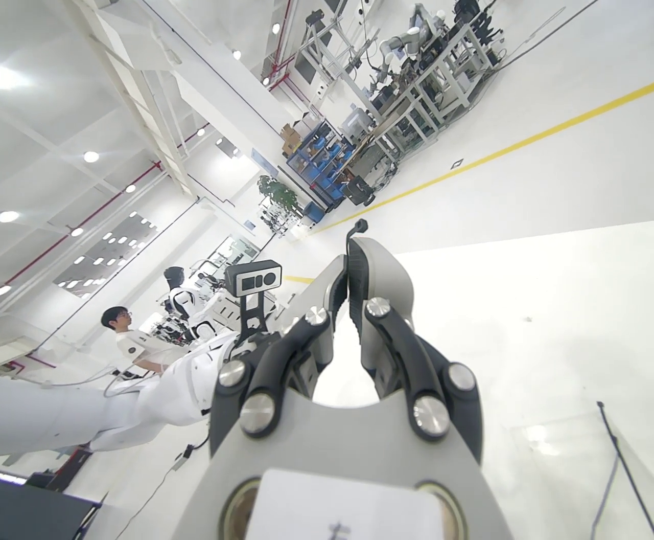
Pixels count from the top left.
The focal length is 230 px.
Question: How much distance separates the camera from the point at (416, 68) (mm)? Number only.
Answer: 3239

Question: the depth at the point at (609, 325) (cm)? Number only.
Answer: 28.8

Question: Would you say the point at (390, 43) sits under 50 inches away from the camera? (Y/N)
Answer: N

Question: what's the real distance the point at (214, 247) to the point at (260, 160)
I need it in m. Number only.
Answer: 2.987

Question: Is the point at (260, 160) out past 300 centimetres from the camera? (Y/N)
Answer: Y

